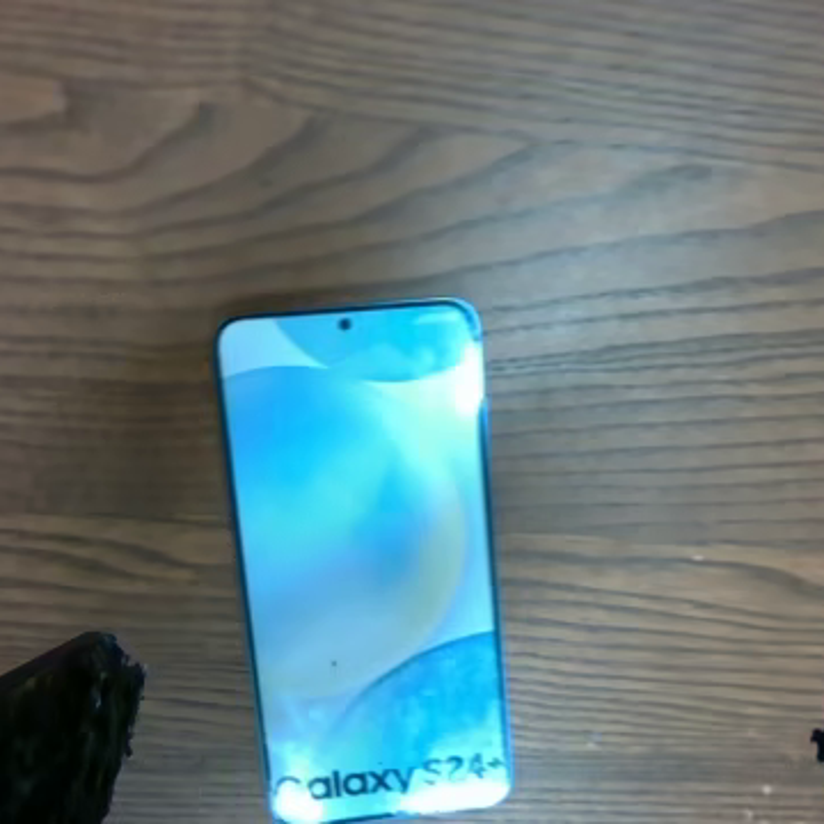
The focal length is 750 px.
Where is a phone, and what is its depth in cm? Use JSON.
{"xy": [346, 381], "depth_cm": 21.4}
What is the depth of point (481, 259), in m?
0.225
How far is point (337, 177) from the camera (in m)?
0.218
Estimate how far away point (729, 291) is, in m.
0.235
